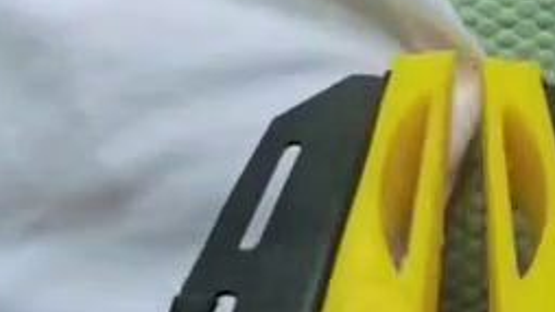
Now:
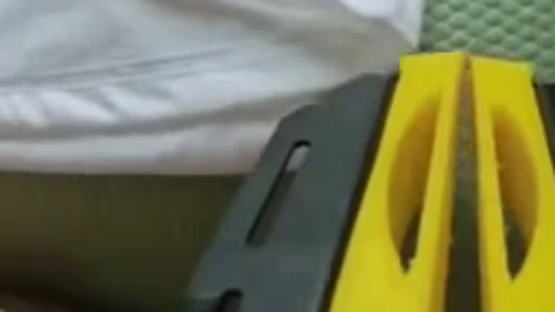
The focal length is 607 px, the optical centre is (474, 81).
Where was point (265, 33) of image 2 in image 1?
hidden
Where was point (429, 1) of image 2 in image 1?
hidden
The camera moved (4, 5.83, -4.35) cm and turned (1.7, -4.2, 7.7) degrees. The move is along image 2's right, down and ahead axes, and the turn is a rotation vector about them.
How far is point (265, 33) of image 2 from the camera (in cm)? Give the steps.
Match in image 1: hidden, so can't triangulate
Depth ≈ 19.3 cm
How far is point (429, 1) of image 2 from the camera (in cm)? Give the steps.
Match in image 1: hidden, so can't triangulate
Depth ≈ 20.8 cm
